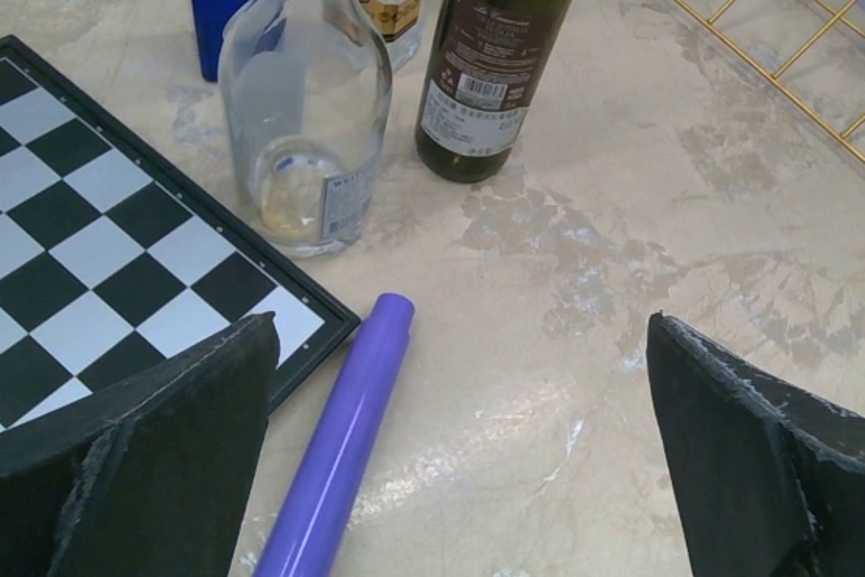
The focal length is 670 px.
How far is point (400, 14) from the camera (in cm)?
49.3
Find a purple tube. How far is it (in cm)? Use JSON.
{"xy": [333, 459], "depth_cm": 33.6}
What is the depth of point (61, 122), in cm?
42.0
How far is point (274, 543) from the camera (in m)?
0.312
